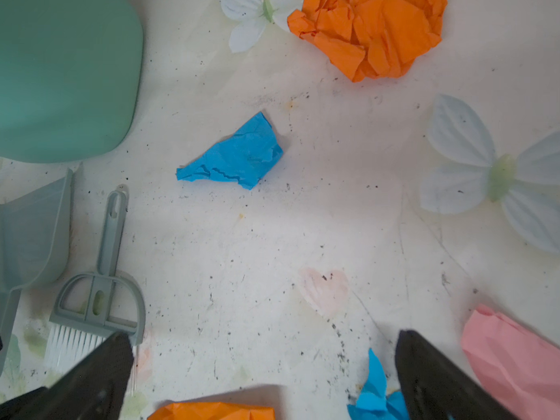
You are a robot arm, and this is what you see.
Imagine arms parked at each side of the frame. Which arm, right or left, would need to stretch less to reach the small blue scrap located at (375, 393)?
right

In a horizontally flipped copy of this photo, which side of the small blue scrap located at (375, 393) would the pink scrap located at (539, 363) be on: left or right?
left

